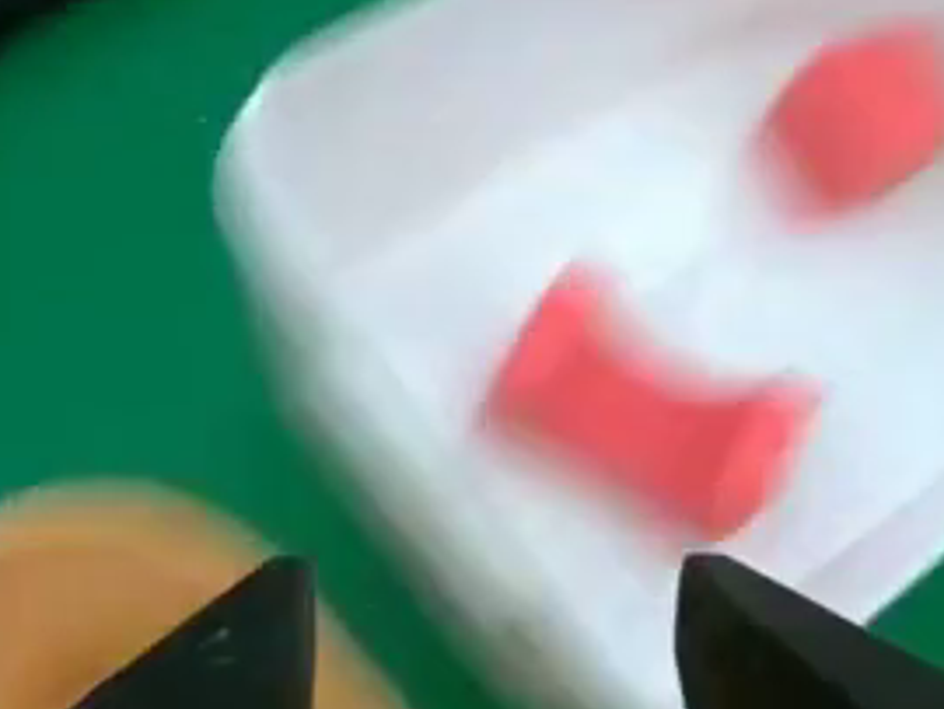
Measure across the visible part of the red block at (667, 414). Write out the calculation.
Actual size ≈ 6.3 cm
Edge pixels: (517, 335), (783, 476)
Size in the image = √((783 − 517)² + (476 − 335)²) = 301 px
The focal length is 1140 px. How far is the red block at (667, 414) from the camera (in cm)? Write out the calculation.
Distance from the camera = focal length × actual size ÷ size in the image = 1140 × 6.3 ÷ 301 = 23.9 cm
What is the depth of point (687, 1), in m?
0.248
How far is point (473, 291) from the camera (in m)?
0.266
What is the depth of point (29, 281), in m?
0.268
